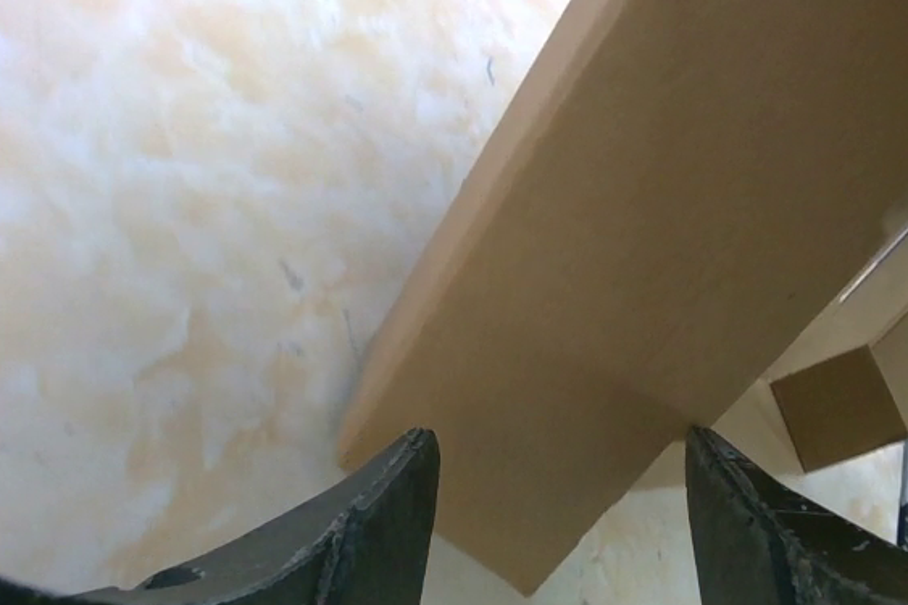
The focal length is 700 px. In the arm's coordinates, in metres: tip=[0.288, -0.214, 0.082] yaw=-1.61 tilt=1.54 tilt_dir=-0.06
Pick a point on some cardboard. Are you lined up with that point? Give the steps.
Cardboard: at (739, 105)
Going straight down, the gripper lands at: (489, 487)
Gap right in the image ≈ -0.012 m, after correcting for the viewing angle (in raw pixels, the point is right of the landing spot)
Gap up in the image ≈ 0.032 m
Image right, in the arm's axes = (cos(yaw), sin(yaw)) = (cos(-1.61), sin(-1.61)) = (-0.039, -0.999)
Image up, in the arm's axes = (-sin(yaw), cos(yaw)) = (0.999, -0.039)
Move = gap right · image right + gap up · image up = -0.012 · (-0.039, -0.999) + 0.032 · (0.999, -0.039) = (0.032, 0.011) m
Target = tip + move = (0.288, -0.214) + (0.032, 0.011) = (0.320, -0.203) m
Distance to move = √(0.032² + 0.011²) = 0.034 m
Lined up (within 0.02 m)? 0.034 ≥ 0.02, so no
